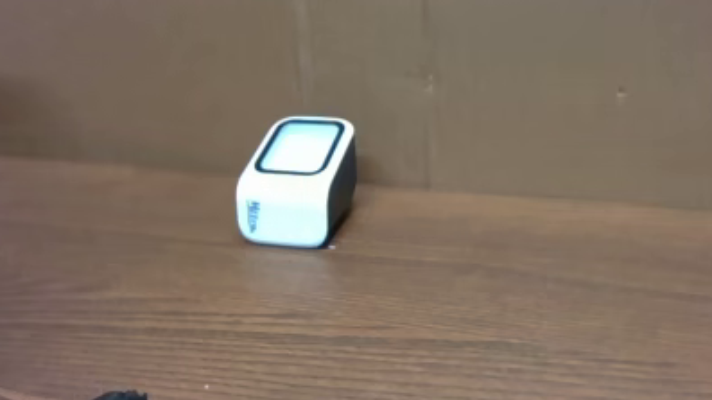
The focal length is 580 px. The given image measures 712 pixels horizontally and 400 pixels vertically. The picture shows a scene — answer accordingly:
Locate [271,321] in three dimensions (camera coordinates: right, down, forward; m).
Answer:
(-0.061, 0.091, 0.443)

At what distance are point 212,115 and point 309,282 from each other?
32.2cm

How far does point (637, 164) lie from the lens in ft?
1.842

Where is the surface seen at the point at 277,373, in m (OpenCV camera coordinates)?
(-0.051, 0.114, 0.389)

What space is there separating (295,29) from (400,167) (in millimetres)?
188

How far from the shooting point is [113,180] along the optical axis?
74.5cm

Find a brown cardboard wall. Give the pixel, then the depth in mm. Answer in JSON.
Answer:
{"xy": [576, 17], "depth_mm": 530}

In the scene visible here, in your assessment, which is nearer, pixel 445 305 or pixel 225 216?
pixel 445 305

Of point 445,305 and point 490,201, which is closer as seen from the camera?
point 445,305

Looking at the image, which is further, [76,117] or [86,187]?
[76,117]

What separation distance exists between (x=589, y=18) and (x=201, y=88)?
1.460ft

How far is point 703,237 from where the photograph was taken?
50.2cm

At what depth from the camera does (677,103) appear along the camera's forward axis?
52.5 cm

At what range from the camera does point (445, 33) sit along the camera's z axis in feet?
1.913

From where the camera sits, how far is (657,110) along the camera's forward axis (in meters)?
0.535

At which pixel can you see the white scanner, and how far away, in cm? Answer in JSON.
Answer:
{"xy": [298, 182], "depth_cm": 53.4}

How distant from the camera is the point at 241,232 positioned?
586mm

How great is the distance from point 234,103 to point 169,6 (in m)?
0.126

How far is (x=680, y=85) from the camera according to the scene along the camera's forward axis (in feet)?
1.700
